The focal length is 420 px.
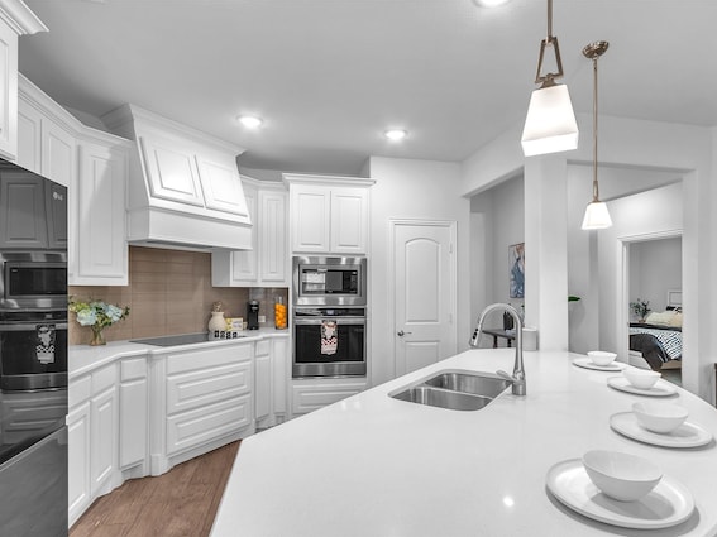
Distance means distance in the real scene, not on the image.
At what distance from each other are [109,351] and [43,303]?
1.25 meters

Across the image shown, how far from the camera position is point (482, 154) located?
374 cm

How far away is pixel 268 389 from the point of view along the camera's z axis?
3.70 m

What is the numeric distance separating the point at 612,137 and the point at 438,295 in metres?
1.95

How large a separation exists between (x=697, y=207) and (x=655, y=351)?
286 cm

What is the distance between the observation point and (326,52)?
219 centimetres

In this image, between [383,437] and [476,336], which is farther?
[476,336]

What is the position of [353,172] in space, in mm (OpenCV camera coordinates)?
(-54, -1056, 4650)

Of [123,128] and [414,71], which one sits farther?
[123,128]

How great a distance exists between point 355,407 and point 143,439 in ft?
6.69

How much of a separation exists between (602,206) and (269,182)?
2.73 m

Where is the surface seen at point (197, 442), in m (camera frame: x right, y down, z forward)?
(-1.17, 1.28, 3.11)

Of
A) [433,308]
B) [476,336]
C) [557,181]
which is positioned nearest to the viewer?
[476,336]

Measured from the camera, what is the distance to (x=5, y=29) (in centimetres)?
157

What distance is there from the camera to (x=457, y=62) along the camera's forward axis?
228cm

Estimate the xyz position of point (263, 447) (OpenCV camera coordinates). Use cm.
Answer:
(-25, 48, 114)

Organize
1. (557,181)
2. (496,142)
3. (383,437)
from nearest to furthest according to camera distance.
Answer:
(383,437), (557,181), (496,142)

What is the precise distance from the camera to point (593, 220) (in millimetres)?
2466

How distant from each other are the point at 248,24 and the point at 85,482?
8.24 feet

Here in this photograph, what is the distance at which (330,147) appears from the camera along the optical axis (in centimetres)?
375

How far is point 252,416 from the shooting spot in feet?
11.6

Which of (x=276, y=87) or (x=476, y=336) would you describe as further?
(x=276, y=87)

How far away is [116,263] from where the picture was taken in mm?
2867
